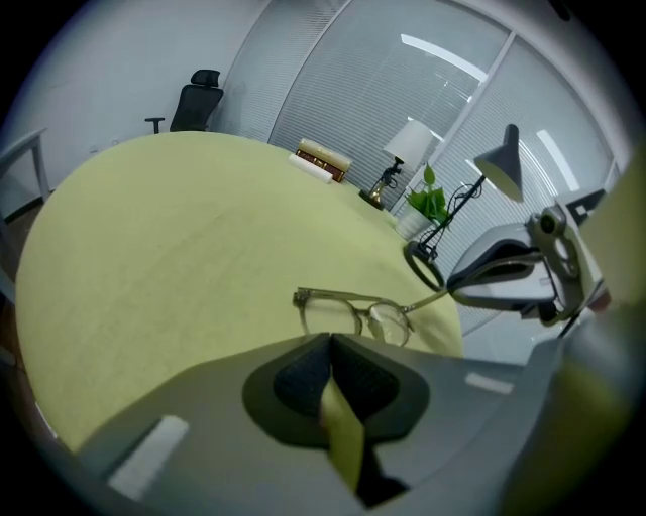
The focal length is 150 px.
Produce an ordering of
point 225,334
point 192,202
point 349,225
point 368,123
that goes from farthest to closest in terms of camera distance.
point 368,123
point 349,225
point 192,202
point 225,334

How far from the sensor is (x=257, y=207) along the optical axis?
20.2 cm

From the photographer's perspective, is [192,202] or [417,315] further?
[417,315]

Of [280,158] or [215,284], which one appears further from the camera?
[280,158]

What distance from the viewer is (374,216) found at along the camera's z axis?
0.491 meters

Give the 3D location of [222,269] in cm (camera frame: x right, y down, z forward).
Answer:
(-8.8, 1.1, 11.4)

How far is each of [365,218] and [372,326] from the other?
1.059 feet

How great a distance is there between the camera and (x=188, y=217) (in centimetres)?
13.0

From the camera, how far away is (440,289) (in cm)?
30.4

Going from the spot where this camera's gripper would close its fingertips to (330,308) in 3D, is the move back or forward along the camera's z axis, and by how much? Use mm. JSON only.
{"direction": "forward", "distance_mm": 30}

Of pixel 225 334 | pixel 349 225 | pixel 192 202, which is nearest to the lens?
pixel 225 334

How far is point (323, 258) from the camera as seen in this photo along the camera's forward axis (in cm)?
19.0

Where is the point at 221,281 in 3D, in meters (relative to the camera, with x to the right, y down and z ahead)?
(-0.084, 0.020, 0.107)

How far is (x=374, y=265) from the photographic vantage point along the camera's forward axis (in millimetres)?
240

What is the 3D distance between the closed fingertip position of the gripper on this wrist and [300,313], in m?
0.033

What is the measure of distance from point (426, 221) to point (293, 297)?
46.9 cm

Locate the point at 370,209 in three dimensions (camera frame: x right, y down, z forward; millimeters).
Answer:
(163, -175, 533)

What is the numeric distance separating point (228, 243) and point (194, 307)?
0.072 metres

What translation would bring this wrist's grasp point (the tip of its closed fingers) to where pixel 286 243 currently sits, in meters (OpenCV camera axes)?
(-0.056, -0.069, 0.067)

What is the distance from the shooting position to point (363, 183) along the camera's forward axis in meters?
0.880

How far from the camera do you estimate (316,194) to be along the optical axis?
0.359 metres

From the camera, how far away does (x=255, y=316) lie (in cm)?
10.3

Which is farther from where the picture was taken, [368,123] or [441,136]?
[368,123]

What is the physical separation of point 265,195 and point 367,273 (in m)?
0.210

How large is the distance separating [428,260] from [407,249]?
9.0 centimetres

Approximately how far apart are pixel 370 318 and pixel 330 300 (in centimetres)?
5.1

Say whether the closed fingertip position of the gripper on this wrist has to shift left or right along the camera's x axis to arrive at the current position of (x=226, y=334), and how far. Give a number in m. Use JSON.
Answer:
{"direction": "left", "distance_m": 0.075}
